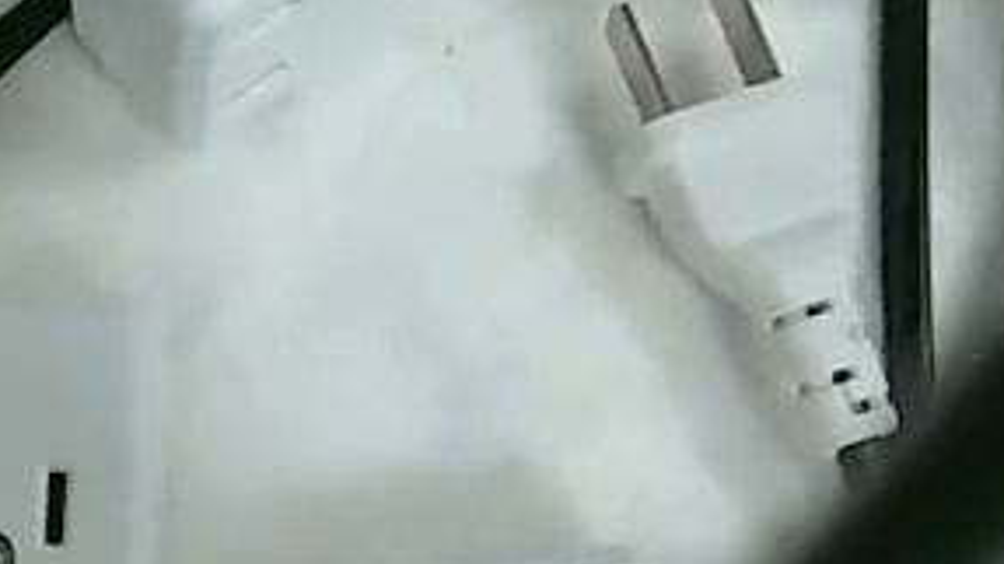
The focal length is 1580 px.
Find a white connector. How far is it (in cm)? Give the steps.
Location: (743, 176)
Opposite edges: (673, 249), (855, 187)
Apparent span = √((855 − 673)² + (249 − 187)²) = 192 px
Actual span ≈ 1.9 cm
Distance = focal length × actual span / apparent span = 1580 × 1.9 / 192 = 15.6 cm
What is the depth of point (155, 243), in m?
0.155
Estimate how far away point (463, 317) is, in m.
0.156
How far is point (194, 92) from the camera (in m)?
0.146
